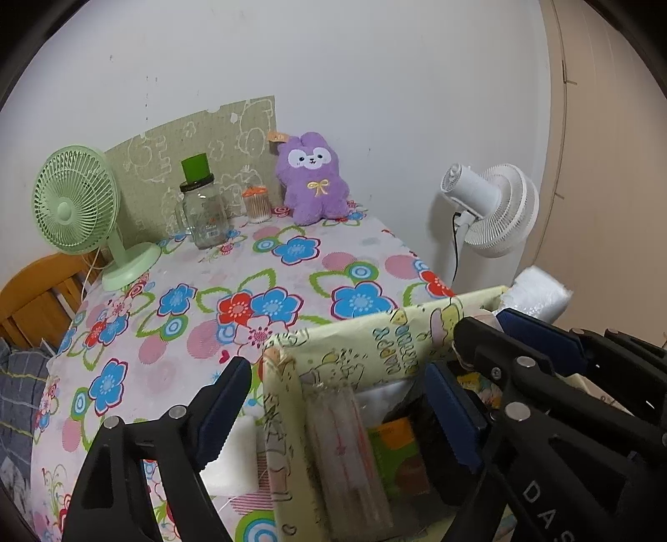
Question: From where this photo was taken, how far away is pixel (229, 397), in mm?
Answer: 86 millimeters.

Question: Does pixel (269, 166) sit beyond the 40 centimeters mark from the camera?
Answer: Yes.

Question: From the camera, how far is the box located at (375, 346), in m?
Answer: 0.175 meters.

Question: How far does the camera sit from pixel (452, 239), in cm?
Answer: 87.5 centimeters.

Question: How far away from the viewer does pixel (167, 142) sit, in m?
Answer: 0.420 meters.

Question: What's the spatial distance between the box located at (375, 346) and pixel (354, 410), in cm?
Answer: 4.7 centimeters.

